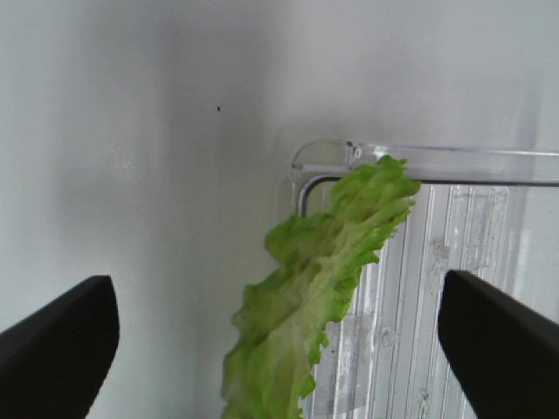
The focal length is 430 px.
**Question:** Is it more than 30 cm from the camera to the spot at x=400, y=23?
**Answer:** No.

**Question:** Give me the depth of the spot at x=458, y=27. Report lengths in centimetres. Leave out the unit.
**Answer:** 20.3

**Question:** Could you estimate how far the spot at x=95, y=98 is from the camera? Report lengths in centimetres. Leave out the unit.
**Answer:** 16.8

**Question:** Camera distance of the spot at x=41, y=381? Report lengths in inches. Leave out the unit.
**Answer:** 3.3

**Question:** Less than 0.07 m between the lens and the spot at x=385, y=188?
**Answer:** No.

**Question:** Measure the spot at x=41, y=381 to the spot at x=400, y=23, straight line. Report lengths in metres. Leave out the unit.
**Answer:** 0.188

